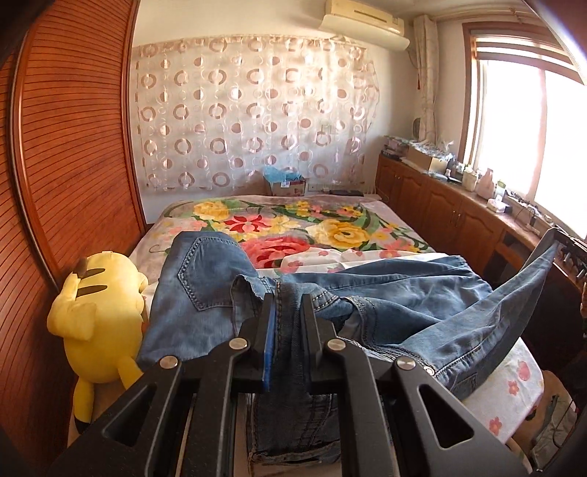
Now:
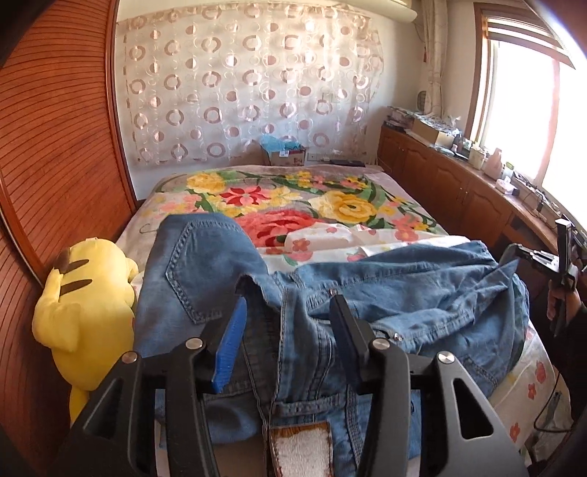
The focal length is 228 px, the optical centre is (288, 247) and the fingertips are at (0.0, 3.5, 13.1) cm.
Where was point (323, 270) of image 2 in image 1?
[304, 279]
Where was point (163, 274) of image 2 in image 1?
[176, 275]
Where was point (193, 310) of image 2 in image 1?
[198, 302]
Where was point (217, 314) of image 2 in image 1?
[217, 304]
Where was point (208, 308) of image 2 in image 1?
[210, 300]
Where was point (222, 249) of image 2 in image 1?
[223, 258]
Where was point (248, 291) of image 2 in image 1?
[241, 287]
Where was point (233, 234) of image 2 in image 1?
[232, 248]
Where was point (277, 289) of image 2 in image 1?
[263, 287]
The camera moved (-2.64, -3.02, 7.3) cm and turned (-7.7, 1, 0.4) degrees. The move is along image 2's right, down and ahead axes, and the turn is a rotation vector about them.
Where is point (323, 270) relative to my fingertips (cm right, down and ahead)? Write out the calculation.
Match in image 1: (304, 279)
Lens distortion: small
Without the rotation = (304, 279) rotated by (7.7, -1, -0.4) degrees = (300, 248)
Shift in x = 300 - 323 = -23 px
Pixels from centre = 300 - 288 = 12 px
Depth = (focal length * move right - pixels from centre * move ahead) / shift = (228 * (-2.64) - 12 * 7.3) / (-23) = (-601.92 - 87.6) / (-23) = -689.52 / (-23) = 30.0 cm
Right of the camera ≈ 4.7 cm
Down from the camera ≈ 3.2 cm
Offset = (right, down, depth) - fingertips = (4.7, 3.2, 30.0) - (0.0, 3.5, 13.1) = (4.7, -0.3, 16.9) cm
Would the fingertips close on that exact spot? no
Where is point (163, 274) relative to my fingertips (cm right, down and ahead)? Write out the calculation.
Match in image 1: (176, 275)
Lens distortion: significant, but it mostly cancels in the depth
Without the rotation = (176, 275) rotated by (7.7, -1, -0.4) degrees = (172, 245)
Shift in y = 245 - 274 = -29 px
Pixels from centre = 245 - 247 = -2 px
Depth = (focal length * move down - pixels from centre * move ahead) / shift = (228 * (-3.02) - (-2) * 7.3) / (-29) = (-688.56 - (-14.6)) / (-29) = -673.96 / (-29) = 23.2 cm
Right of the camera ≈ -14.4 cm
Down from the camera ≈ 3.2 cm
Offset = (right, down, depth) - fingertips = (-14.4, 3.2, 23.2) - (0.0, 3.5, 13.1) = (-14.4, -0.3, 10.1) cm
Would the fingertips close on that exact spot? no
